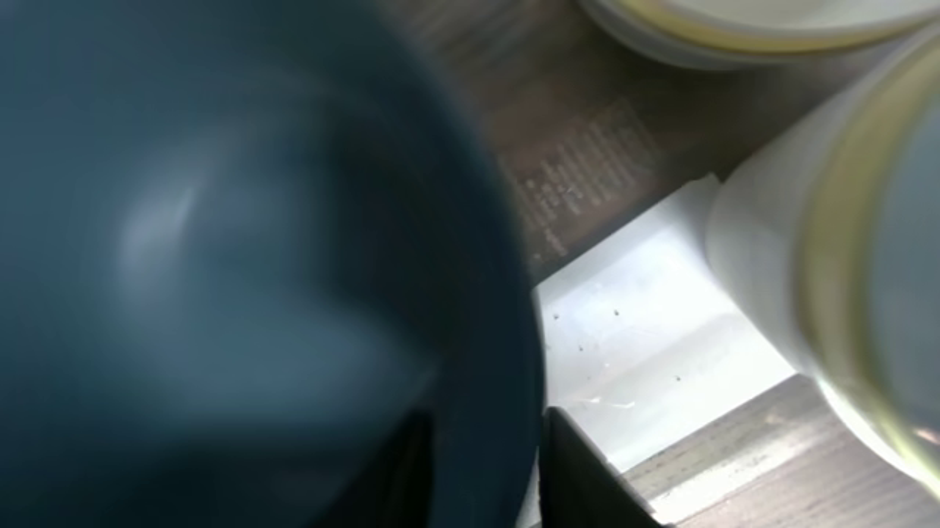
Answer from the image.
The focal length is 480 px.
Which vertical line of a 3x3 composition grid lies farther from the blue bowl at (221, 251): left or right? -> Right
Tapping the blue bowl at (221, 251) on its left edge sends it which way, away from the centre or toward the centre of the image? -> Toward the centre
Taking x to grow rightward, would the offset dx = x_object - x_centre for the cups at (851, 251) be negative or positive? -> Positive
